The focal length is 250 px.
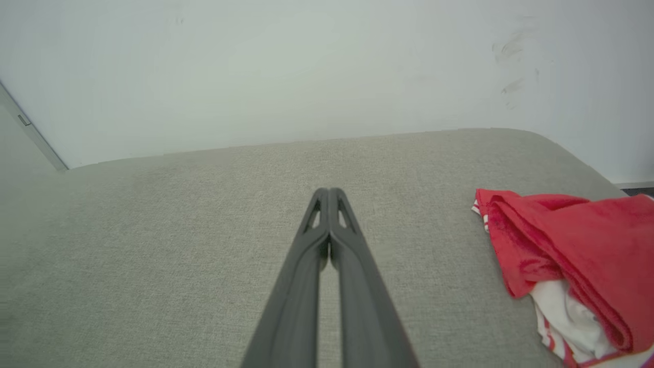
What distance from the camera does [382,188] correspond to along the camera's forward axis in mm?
333

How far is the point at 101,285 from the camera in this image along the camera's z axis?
25.9 centimetres

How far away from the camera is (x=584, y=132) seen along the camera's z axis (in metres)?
0.609

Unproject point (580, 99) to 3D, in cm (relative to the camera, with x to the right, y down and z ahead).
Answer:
(60.8, -19.3, 56.8)

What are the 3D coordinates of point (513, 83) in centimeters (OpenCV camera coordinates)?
(43.8, -22.6, 56.9)

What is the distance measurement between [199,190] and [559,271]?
43.5cm

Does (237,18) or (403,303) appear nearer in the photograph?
(403,303)

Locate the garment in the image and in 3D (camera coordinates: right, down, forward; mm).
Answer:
[572, 260], at (185, 61, 178)

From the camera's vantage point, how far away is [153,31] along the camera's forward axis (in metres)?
0.590

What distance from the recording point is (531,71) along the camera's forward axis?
0.550m

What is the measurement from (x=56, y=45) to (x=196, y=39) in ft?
1.380

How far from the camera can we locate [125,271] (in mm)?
270

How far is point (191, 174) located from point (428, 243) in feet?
1.312

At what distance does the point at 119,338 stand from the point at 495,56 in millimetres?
778

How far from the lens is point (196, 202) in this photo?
36.0 cm

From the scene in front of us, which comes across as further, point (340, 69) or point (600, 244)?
point (340, 69)

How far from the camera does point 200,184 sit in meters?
0.401
